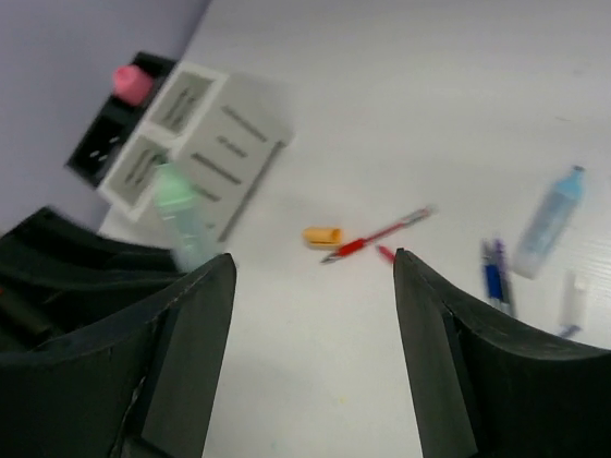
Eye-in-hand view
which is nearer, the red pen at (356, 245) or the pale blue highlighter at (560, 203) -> The pale blue highlighter.
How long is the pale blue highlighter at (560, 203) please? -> Around 4 in.
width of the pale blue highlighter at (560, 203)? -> Around 1 in.
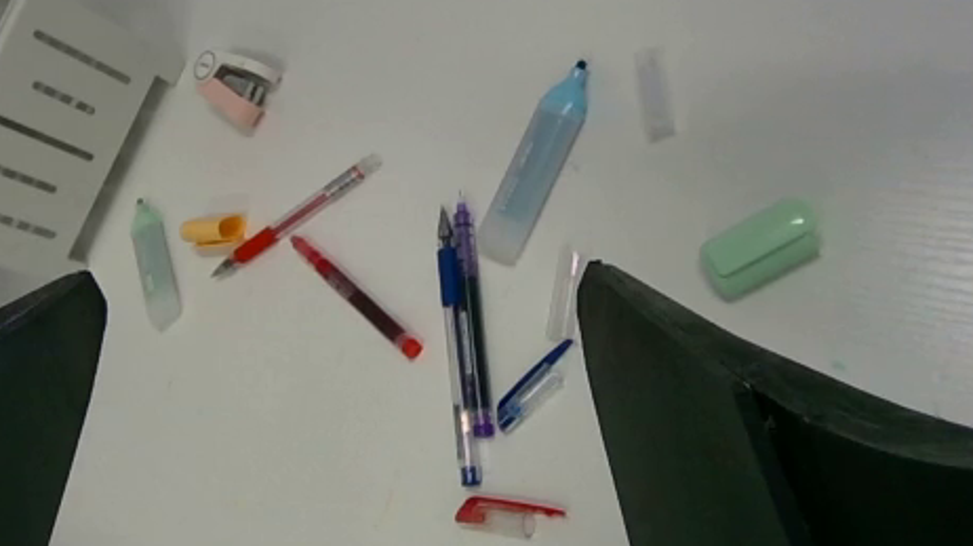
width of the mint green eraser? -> Around 1 in.
